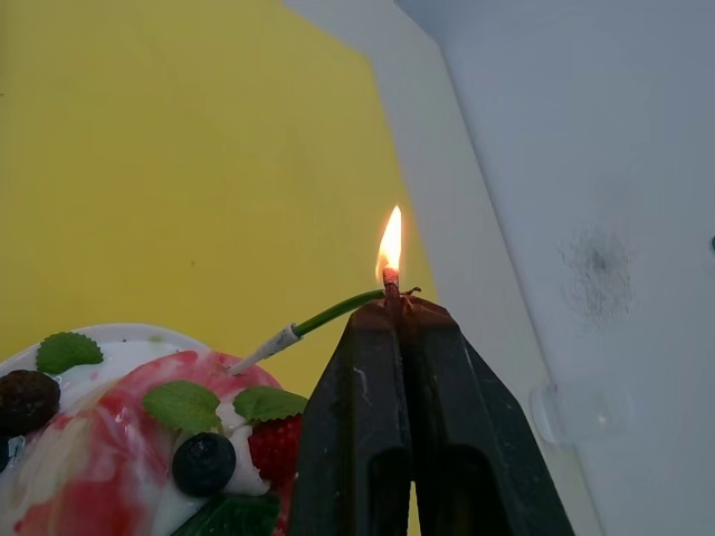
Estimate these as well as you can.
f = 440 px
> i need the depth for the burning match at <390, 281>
~4.1 inches
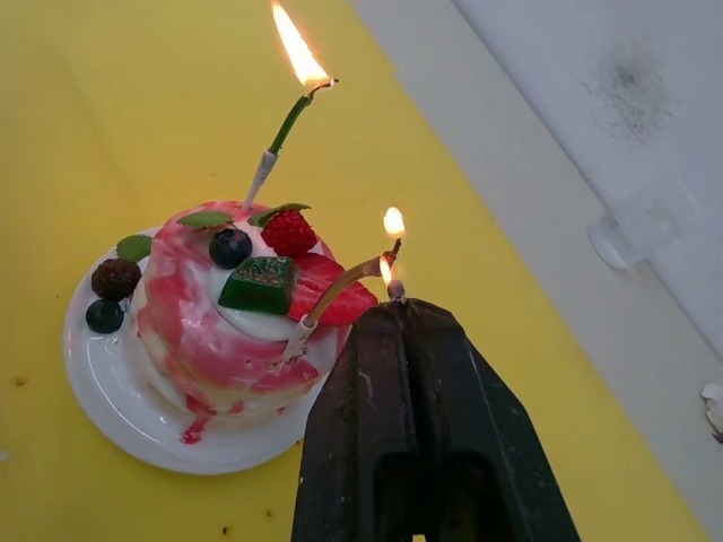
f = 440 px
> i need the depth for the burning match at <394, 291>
~4.0 inches
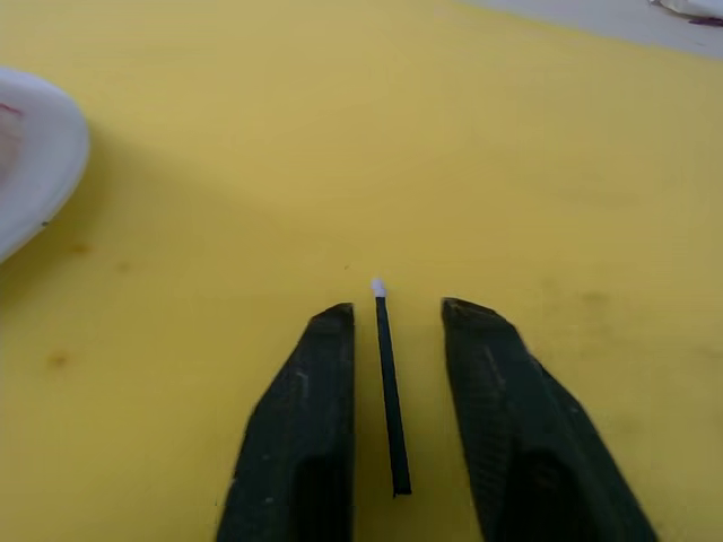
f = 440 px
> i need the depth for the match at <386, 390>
~3.5 inches
